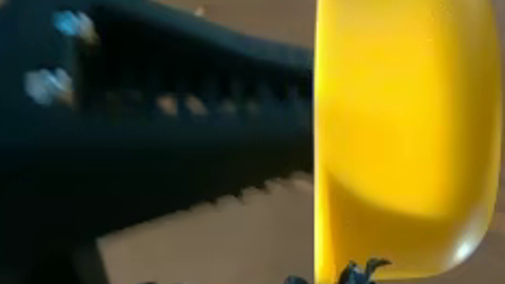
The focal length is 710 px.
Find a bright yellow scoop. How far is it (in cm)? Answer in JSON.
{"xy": [408, 59], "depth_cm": 10.0}
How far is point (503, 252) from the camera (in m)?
0.396
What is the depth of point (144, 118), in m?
0.097
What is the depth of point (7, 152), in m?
0.084
